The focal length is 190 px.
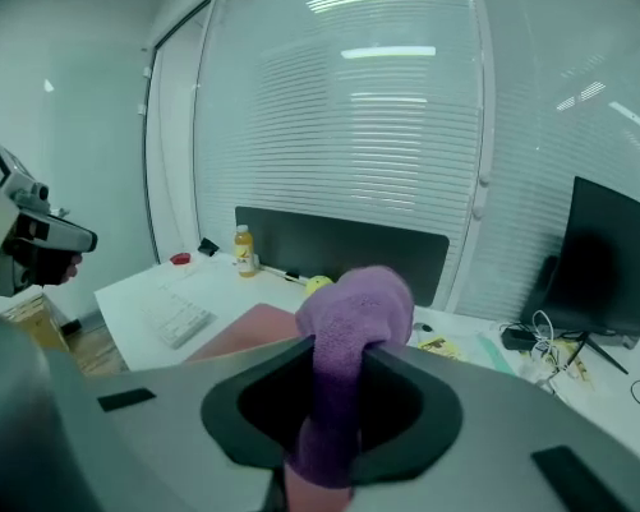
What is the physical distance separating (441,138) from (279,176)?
0.543 m

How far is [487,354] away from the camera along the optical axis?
1.025ft

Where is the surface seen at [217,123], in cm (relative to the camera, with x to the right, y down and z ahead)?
(-47.9, -59.6, 72.8)

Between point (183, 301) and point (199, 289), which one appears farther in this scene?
point (199, 289)

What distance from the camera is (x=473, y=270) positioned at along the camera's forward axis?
1.541 ft

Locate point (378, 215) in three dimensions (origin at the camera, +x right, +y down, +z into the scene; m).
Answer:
(0.177, -0.123, 0.558)

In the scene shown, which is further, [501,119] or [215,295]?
[215,295]

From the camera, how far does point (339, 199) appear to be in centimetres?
60.0

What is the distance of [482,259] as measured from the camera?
450mm

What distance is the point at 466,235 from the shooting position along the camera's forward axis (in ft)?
1.475

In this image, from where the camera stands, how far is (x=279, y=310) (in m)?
0.557

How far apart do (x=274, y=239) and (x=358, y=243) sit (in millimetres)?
328

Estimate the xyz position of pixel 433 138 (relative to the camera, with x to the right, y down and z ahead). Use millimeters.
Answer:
(303, -318, 418)

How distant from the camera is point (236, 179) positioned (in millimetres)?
768

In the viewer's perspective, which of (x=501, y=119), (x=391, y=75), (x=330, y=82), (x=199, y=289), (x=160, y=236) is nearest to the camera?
(x=501, y=119)

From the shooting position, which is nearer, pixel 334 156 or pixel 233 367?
pixel 233 367

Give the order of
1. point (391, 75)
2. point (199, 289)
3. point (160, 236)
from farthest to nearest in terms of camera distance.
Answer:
1. point (160, 236)
2. point (199, 289)
3. point (391, 75)

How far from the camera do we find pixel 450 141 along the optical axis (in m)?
0.400

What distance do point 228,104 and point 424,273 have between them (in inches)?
40.20

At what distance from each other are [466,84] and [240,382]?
2.302ft

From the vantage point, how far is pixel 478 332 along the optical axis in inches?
17.09

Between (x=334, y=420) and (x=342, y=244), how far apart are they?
0.530 metres

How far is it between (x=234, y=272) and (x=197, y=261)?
0.797 ft
